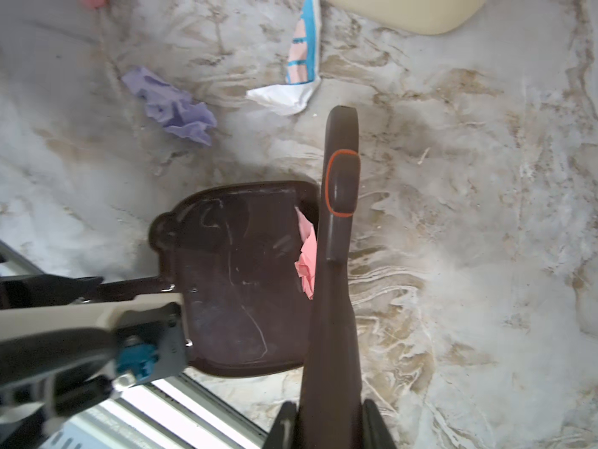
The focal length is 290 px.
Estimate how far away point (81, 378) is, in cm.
12.6
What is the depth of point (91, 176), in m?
0.259
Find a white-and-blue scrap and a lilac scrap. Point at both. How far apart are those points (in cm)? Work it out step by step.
White-and-blue scrap: pixel (297, 66), depth ≈ 24.5 cm
Lilac scrap: pixel (173, 105), depth ≈ 24.6 cm
Difference across the image ≈ 11.1 cm
Depth difference = 24.6 − 24.5 = 0.1 cm
Straight-line distance = √(difference across the image² + depth difference²) = √(11.1² + 0.1²) = 11.1 cm
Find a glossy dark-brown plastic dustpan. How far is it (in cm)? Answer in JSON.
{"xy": [236, 283], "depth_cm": 25.9}
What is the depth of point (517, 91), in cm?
27.8
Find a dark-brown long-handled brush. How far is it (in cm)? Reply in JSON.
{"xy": [339, 247], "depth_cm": 15.2}
